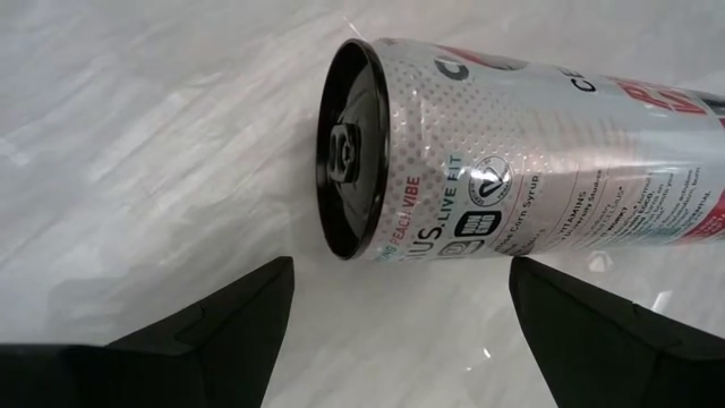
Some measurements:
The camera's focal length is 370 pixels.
What horizontal-and-vertical displacement aligns the gripper with the silver-and-red can, in millimeters?
23 millimeters right and 37 millimeters up.
